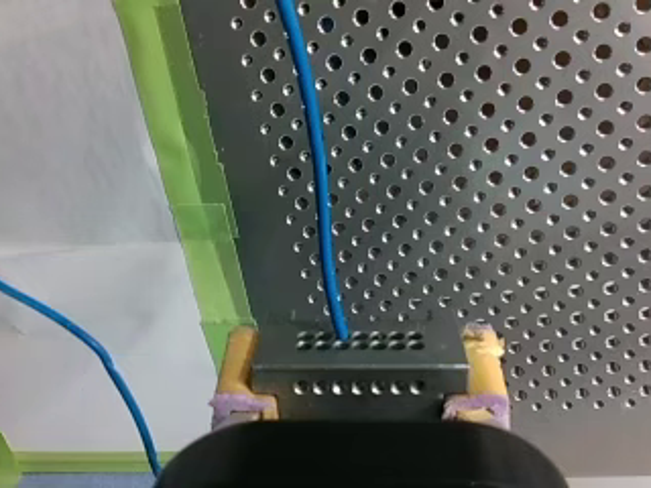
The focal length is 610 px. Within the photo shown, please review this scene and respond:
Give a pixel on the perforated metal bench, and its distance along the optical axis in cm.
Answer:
(580, 204), 35.0 cm

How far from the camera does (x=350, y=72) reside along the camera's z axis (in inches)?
13.61

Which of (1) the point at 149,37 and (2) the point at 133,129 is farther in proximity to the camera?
(2) the point at 133,129

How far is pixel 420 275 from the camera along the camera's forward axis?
39.5 cm

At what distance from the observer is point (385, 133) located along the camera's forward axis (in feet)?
1.18

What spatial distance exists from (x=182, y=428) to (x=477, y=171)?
1.051ft

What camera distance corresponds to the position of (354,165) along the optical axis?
0.38 meters

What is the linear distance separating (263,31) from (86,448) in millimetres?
399

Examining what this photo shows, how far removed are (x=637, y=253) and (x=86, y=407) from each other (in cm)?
44.1

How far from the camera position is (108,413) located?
0.52 m

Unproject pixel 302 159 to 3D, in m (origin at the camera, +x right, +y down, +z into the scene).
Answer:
(-0.014, -0.052, 0.377)

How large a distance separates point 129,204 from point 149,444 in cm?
21.6

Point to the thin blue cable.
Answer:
[318,153]

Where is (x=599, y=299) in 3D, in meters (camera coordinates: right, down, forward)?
(0.170, 0.035, 0.373)

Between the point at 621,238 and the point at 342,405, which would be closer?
the point at 342,405

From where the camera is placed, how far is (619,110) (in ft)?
1.07

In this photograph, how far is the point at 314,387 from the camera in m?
0.11

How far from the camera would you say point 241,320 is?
44.3 cm

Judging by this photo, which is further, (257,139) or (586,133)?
(257,139)
